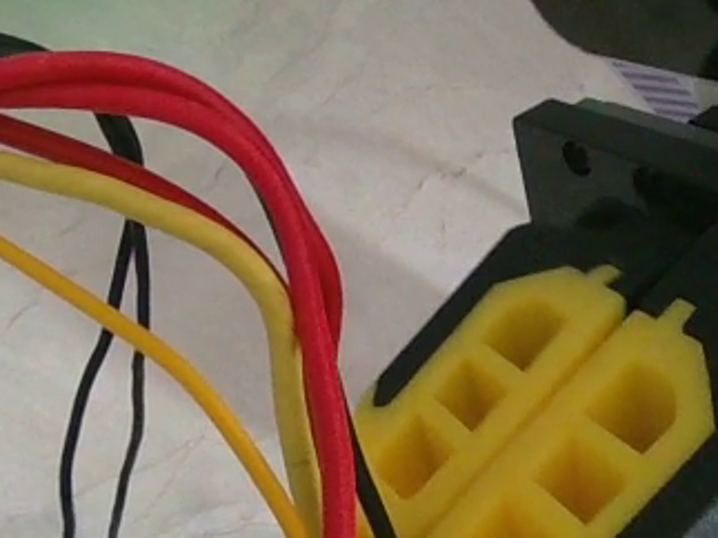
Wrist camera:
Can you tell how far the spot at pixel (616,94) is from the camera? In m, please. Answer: Approx. 0.586 metres.
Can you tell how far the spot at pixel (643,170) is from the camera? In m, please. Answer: Approx. 0.133 metres.
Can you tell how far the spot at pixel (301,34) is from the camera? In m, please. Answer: Approx. 0.461 metres.
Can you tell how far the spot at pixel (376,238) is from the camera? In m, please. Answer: Approx. 0.427 metres.
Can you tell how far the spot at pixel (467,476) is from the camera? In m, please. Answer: Approx. 0.112 metres.
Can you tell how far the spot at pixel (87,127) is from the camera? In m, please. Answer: Approx. 0.371 metres.
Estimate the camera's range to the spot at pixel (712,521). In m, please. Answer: Approx. 0.094 metres.
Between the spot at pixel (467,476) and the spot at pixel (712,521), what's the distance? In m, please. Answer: Approx. 0.030 metres.
